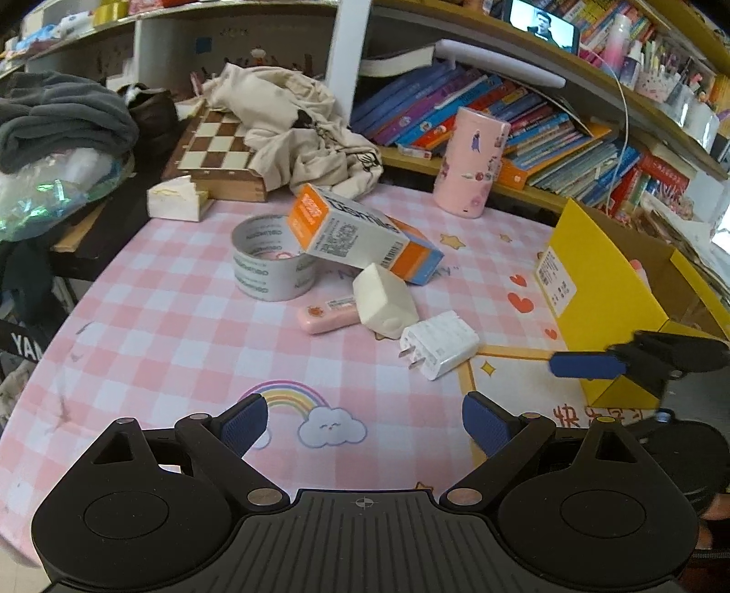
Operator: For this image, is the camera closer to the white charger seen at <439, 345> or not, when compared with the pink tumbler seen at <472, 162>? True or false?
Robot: True.
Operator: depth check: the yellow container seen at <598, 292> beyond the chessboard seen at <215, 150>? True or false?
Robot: False.
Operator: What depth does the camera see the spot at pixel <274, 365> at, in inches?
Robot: 9.6 in.
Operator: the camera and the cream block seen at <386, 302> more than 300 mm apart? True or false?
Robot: False.
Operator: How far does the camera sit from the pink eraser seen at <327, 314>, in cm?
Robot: 26.3 cm.
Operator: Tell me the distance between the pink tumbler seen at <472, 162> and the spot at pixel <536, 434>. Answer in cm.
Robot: 44.0 cm.
